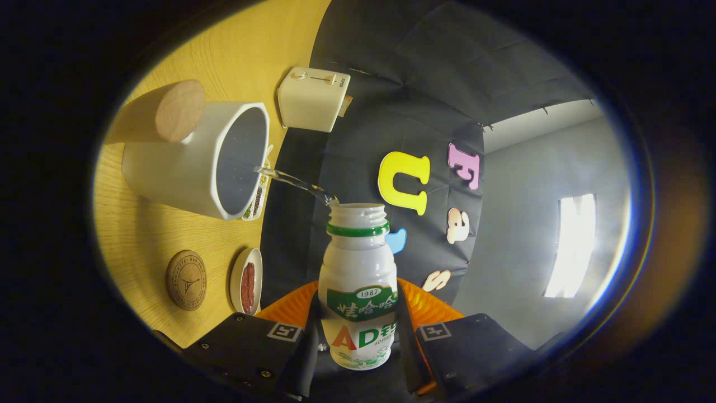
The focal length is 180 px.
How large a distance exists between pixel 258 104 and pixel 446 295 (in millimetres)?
1467

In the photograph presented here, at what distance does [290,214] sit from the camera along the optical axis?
2.362 feet

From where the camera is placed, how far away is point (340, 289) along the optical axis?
0.326 feet

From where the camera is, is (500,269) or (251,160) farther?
(500,269)

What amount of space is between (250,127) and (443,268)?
1252 millimetres

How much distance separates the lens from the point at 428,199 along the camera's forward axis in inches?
39.56

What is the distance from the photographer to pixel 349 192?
2.711ft

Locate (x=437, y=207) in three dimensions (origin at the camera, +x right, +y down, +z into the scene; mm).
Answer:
(441, -4, 1027)

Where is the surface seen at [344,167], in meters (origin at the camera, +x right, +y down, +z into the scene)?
(-0.083, -0.216, 0.823)

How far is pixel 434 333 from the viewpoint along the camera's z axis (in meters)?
0.06

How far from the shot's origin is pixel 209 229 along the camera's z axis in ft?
0.63

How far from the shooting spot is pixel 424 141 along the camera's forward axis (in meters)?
1.03

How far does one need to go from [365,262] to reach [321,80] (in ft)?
1.54

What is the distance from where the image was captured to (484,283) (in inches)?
60.01

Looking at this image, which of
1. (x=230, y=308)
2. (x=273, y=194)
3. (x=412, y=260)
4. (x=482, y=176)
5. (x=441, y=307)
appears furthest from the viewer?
(x=482, y=176)

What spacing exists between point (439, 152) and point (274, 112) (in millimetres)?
1013

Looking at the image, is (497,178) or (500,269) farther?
(497,178)

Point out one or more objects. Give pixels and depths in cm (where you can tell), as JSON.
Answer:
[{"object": "small white dish", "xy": [247, 281], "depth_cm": 31.3}, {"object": "round brown coaster", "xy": [186, 280]}, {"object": "bright window", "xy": [570, 246]}, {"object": "white toaster", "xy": [312, 99], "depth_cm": 36.3}, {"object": "white cup", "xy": [193, 162]}, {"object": "thin clear stream", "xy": [293, 182]}]
